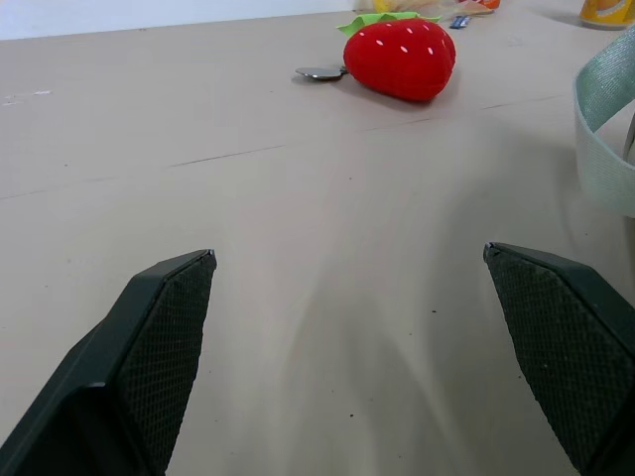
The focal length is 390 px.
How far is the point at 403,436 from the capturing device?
0.367ft

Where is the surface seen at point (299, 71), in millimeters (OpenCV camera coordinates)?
(-17, -143, 338)

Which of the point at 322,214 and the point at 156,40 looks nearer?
the point at 322,214

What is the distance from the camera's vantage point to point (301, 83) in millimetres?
335

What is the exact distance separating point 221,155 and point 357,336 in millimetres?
152

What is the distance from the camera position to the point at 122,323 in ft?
0.21

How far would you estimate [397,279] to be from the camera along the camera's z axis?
16.0 cm

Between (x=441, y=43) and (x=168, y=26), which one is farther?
(x=168, y=26)

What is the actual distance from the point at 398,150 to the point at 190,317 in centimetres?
19.6

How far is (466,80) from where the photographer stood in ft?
1.13

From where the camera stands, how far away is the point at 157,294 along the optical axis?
71mm

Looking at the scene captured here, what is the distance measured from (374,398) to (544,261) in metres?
0.07

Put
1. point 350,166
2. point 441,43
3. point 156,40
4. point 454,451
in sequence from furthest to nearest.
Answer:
point 156,40
point 441,43
point 350,166
point 454,451

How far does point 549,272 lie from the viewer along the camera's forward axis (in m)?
0.07

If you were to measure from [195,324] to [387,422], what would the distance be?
0.219 feet

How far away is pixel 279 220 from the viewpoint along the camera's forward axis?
7.50 inches

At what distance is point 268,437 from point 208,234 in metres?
0.10

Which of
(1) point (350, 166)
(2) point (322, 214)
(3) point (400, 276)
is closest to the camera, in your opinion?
(3) point (400, 276)

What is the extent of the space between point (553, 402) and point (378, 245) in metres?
0.11

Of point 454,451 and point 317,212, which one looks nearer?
point 454,451

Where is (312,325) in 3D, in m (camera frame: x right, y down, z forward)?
(-0.002, 0.033, 0.142)

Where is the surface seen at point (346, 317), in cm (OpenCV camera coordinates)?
(1.0, 3.0, 14.5)

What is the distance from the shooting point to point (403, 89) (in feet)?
0.95
